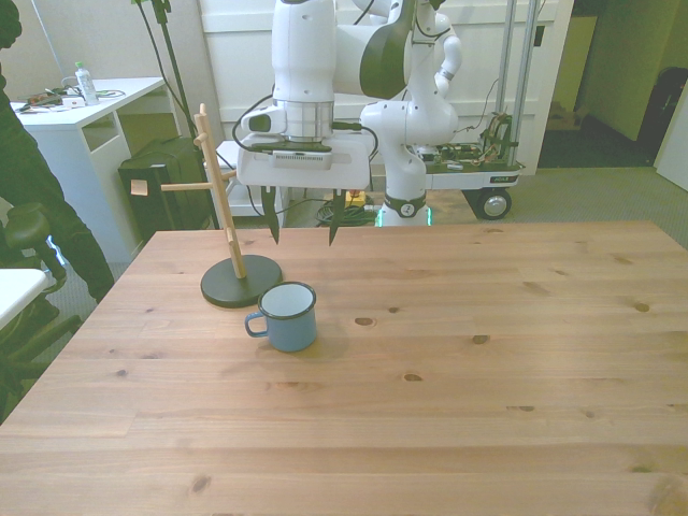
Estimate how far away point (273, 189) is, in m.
0.636
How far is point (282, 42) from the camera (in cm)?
52.4
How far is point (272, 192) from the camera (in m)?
0.638
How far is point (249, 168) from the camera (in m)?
0.614
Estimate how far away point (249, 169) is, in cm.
61.4
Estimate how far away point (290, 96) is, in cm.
54.8
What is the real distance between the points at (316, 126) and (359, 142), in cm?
6.9
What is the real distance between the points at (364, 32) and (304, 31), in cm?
10.5
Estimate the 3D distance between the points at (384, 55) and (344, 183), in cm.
18.2
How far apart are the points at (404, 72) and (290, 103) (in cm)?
16.9
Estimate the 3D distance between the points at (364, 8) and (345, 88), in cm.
22.7
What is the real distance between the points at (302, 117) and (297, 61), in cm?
6.8
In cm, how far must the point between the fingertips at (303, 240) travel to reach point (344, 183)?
12.4
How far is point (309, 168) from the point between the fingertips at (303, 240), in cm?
12.7
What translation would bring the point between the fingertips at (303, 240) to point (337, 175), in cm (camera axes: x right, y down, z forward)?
5.6, -9.3, -6.7
